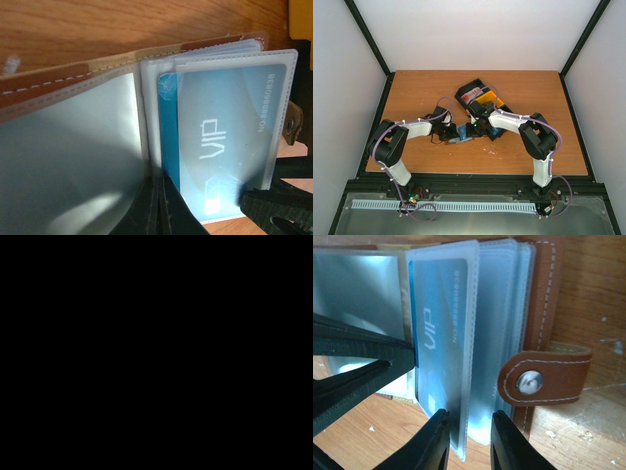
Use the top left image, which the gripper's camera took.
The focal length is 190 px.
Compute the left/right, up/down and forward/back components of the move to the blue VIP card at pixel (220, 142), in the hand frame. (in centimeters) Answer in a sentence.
Move 2.9 centimetres to the right, 2.4 centimetres up and 0.5 centimetres forward.
